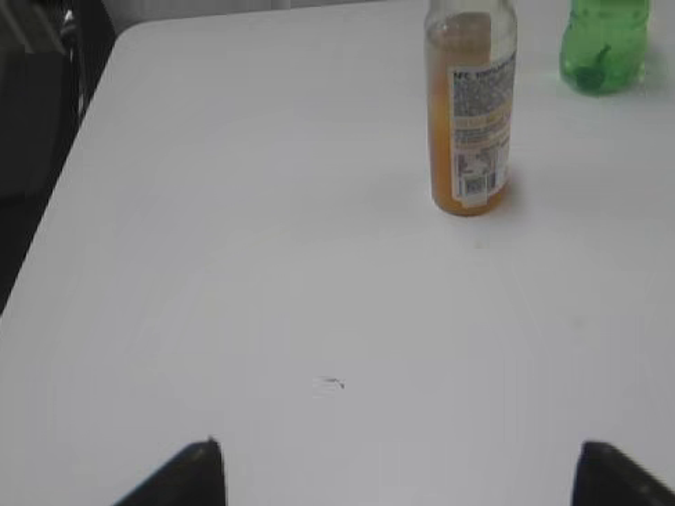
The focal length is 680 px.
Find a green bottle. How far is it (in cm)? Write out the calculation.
Location: (603, 47)
Opposite edges: (562, 43), (646, 49)
Size in the image = sqrt((646 - 562)**2 + (49 - 43)**2) = 84 px
Real size ~ 6.2 cm
Depth = focal length * real size / size in the image = 680 * 6.2 / 84 = 50.2 cm
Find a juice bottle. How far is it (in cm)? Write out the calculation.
Location: (472, 116)
Opposite edges: (428, 108), (512, 108)
Size in the image = 512 - 428 = 84 px
Real size ~ 5.3 cm
Depth = focal length * real size / size in the image = 680 * 5.3 / 84 = 42.9 cm
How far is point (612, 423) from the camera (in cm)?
36.6
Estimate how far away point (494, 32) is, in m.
0.370
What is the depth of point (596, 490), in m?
0.105
